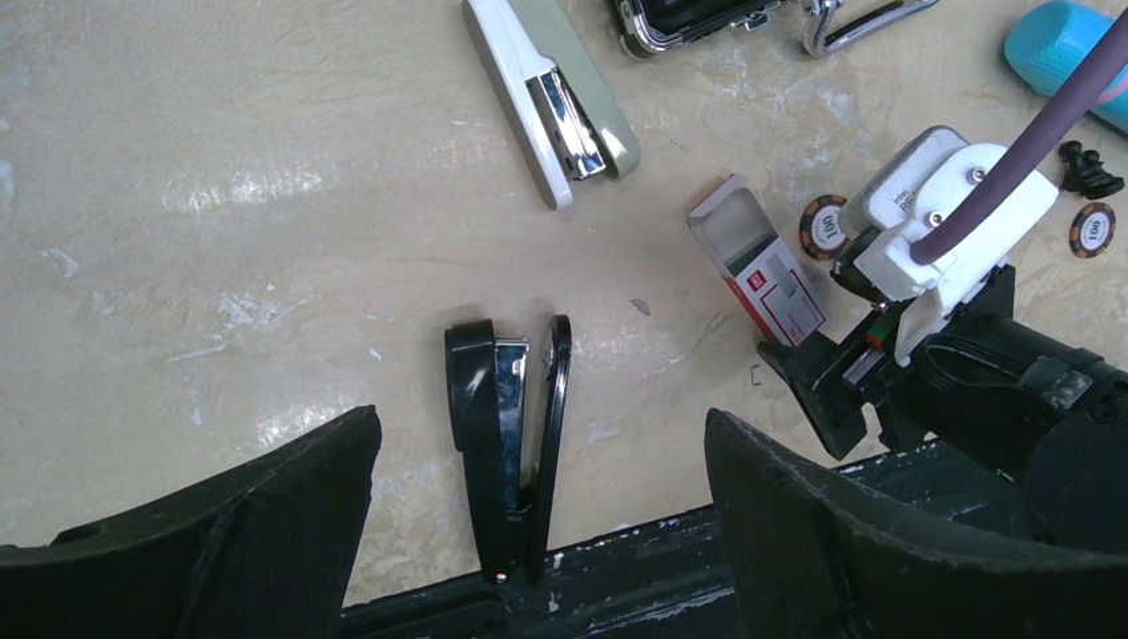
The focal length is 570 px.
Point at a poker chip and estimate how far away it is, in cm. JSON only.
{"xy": [824, 240], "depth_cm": 34.8}
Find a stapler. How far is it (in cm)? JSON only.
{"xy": [577, 143], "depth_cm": 27.4}
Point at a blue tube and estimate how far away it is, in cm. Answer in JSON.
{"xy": [1059, 32], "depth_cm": 31.7}
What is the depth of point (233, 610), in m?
0.08
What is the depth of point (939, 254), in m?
0.19
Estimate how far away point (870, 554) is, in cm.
6.8
